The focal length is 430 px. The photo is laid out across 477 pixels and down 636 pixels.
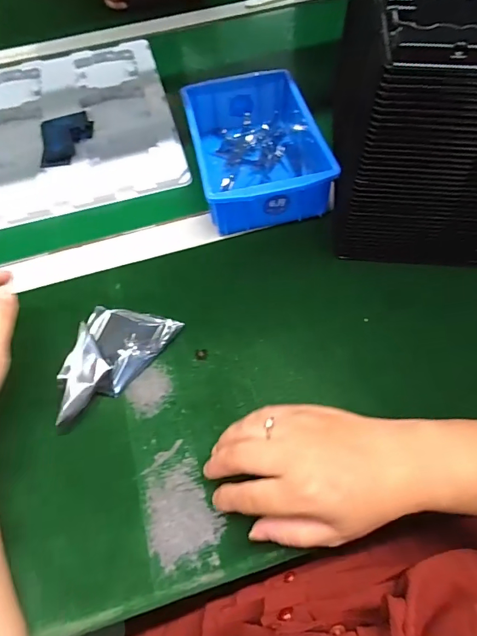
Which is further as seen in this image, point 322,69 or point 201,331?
point 322,69

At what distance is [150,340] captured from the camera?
39.9 centimetres

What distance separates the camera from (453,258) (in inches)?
16.12

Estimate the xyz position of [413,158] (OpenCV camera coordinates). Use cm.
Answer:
(13.8, -12.6, 33.4)

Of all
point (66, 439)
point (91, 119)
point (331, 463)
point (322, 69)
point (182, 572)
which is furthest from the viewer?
point (322, 69)

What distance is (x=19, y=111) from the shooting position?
1.915ft

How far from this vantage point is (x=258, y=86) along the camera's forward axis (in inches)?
20.52

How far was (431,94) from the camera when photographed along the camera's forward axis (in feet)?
0.945

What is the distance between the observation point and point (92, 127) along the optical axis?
54.7 centimetres

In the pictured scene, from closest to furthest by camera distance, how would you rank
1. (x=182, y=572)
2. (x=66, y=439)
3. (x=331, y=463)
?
1. (x=331, y=463)
2. (x=182, y=572)
3. (x=66, y=439)

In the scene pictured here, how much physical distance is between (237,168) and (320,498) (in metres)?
0.378

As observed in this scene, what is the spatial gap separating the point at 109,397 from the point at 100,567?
126 mm

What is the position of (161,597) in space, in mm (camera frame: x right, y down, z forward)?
(-53, 192, 302)

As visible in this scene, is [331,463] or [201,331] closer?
[331,463]

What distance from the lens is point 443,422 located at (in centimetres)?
29.2

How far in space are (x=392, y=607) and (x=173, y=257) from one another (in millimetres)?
344

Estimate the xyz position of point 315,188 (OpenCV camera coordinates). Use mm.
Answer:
(77, -130, 423)

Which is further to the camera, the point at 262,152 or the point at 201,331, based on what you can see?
the point at 262,152

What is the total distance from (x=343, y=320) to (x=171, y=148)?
12.09 inches

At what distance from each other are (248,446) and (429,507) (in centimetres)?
11.6

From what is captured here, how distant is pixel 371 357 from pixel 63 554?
0.287m

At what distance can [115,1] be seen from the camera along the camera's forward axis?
0.711 meters

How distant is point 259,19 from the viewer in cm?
69.8
